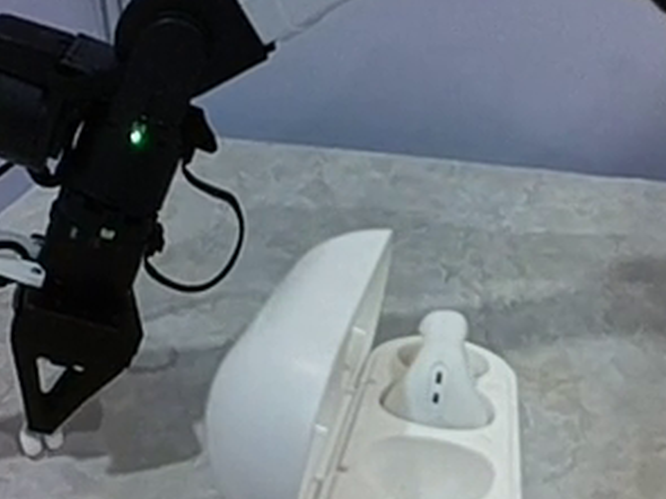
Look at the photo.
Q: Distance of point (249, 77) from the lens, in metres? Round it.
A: Roughly 0.87 m
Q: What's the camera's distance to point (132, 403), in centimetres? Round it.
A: Roughly 49 cm
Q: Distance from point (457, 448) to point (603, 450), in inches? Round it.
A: Roughly 15 in
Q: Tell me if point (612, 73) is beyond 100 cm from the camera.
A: No
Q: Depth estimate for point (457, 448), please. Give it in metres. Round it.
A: Roughly 0.09 m
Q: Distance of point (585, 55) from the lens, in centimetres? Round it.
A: Roughly 71 cm
